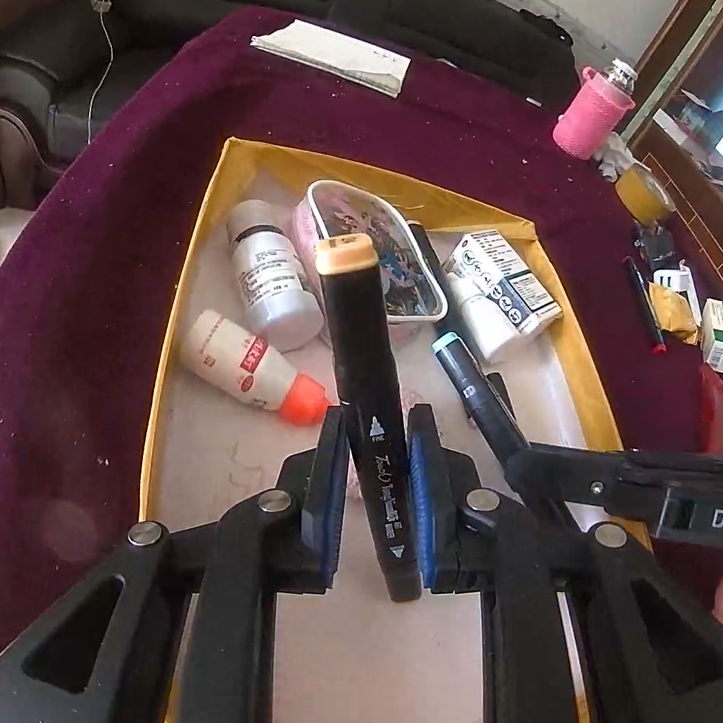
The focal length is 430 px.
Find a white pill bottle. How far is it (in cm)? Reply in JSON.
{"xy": [281, 305], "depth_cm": 17.9}
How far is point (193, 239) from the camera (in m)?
0.16
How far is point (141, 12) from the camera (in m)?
0.93
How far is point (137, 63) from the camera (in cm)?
91.0
